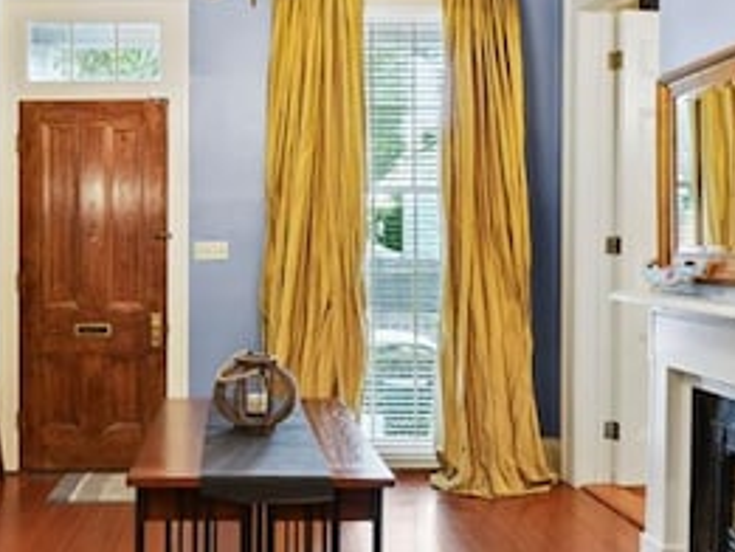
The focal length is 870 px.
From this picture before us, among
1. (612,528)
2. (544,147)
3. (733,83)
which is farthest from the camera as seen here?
(544,147)

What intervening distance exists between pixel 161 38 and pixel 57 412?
214 cm

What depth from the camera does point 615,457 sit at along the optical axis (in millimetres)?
4744

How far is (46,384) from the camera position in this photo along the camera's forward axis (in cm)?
460

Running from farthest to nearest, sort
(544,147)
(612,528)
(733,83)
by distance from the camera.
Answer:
(544,147), (612,528), (733,83)

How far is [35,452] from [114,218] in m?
1.36

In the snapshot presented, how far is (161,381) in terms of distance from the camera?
4.66m

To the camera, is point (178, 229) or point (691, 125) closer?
point (691, 125)

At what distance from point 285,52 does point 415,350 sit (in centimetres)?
177

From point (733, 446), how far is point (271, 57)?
9.58 ft

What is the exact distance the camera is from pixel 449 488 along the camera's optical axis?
4595 millimetres

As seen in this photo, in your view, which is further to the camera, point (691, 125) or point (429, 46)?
point (429, 46)

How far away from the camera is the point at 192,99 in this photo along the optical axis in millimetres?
4642

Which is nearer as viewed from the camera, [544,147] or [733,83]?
[733,83]

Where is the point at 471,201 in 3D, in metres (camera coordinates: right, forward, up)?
(0.52, 4.68, 0.40)

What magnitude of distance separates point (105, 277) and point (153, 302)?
11.7 inches

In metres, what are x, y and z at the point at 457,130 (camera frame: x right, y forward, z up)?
(0.45, 4.70, 0.77)

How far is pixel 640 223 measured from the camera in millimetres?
4672

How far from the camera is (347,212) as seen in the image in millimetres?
4662

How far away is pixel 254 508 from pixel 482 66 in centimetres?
311

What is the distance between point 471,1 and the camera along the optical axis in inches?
185

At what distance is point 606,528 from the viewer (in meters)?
4.12

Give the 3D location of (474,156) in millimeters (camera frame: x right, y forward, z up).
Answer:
(540, 4692, 636)
